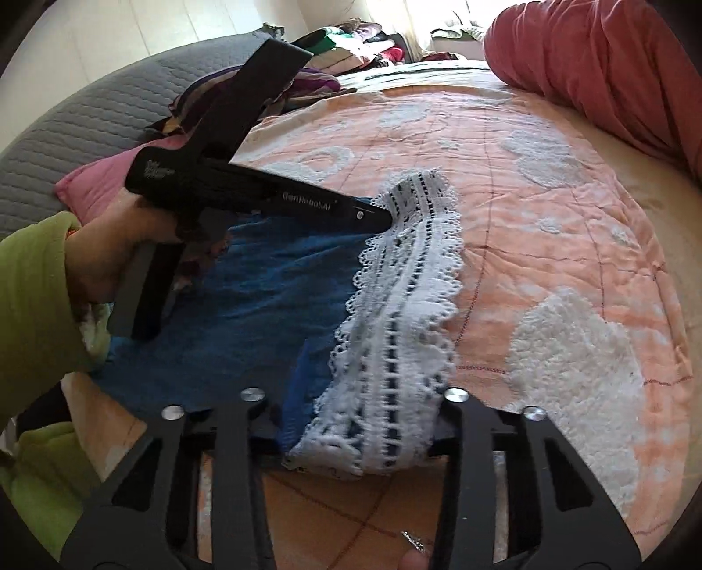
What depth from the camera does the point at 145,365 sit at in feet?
0.463

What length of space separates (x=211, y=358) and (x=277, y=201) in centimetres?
9.7

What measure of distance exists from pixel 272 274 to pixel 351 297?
0.065 m

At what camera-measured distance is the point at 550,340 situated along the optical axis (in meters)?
0.096

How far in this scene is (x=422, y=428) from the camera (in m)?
0.073

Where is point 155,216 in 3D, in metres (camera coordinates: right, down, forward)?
(-0.098, -0.032, 0.107)

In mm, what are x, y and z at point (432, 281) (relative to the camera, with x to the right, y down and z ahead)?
(37, 1, 119)

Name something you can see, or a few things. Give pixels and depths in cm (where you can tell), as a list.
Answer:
- grey padded headboard (88,118)
- white lace hem (408,280)
- striped pillow (306,83): 70.8 cm
- peach bear-pattern quilt (548,211): 15.8 cm
- pink pillow (101,175)

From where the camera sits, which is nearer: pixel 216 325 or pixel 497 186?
pixel 216 325

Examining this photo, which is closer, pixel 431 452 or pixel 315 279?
pixel 431 452

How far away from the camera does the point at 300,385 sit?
0.091 meters

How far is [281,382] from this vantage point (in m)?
0.085

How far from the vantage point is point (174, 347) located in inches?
5.89

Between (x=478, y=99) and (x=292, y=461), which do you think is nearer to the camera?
(x=292, y=461)

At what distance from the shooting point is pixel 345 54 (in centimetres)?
132.9

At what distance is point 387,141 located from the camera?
13.23 inches

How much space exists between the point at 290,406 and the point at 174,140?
94.6cm

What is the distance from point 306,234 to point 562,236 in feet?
0.611
